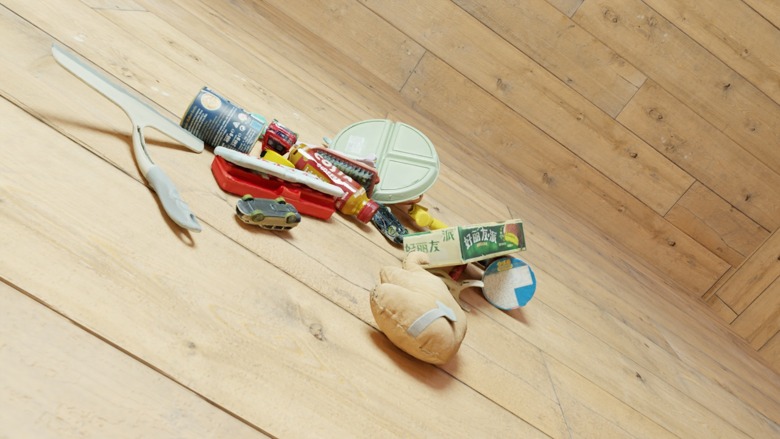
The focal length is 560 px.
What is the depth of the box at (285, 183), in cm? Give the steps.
Opposite edges: (211, 164), (335, 201)
Actual size ≈ 19.5 cm
Apparent size = sqrt((335 - 211)^2 + (201 - 164)^2) = 129 px
Depth = focal length * actual size / apparent size = 560 * 19.5 / 129 = 84.7 cm
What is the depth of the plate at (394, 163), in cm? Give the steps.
Opposite edges: (355, 123), (419, 198)
Actual size ≈ 19.6 cm
Apparent size = sqrt((419 - 355)^2 + (198 - 123)^2) = 99 px
Depth = focal length * actual size / apparent size = 560 * 19.6 / 99 = 110.9 cm
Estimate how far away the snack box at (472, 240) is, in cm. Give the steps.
Opposite edges: (405, 251), (524, 232)
Actual size ≈ 21.0 cm
Apparent size = sqrt((524 - 405)^2 + (251 - 232)^2) = 121 px
Depth = focal length * actual size / apparent size = 560 * 21.0 / 121 = 97.2 cm
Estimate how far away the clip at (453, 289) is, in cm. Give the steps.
Opposite edges: (427, 270), (470, 311)
Actual size ≈ 9.7 cm
Apparent size = sqrt((470 - 427)^2 + (311 - 270)^2) = 59 px
Depth = focal length * actual size / apparent size = 560 * 9.7 / 59 = 92.1 cm
